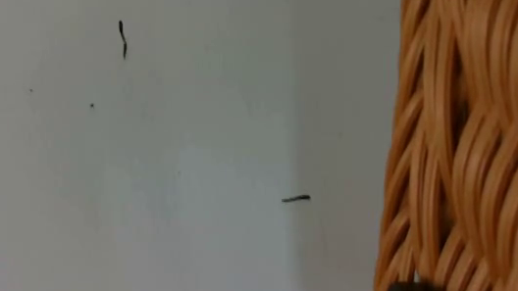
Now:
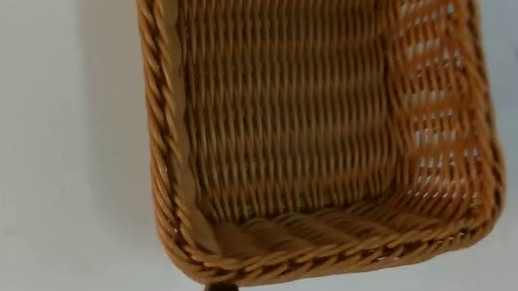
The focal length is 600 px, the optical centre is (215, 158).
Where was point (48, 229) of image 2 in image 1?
out of view
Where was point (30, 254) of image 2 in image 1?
out of view
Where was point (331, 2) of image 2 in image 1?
out of view
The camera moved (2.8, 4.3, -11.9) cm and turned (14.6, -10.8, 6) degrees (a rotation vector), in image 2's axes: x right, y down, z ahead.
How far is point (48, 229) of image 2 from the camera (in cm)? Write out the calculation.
Same point in image 1: out of view, so can't triangulate
Depth: about 33.2 cm
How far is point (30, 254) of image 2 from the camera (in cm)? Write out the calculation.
Same point in image 1: out of view, so can't triangulate
Depth: about 32.9 cm
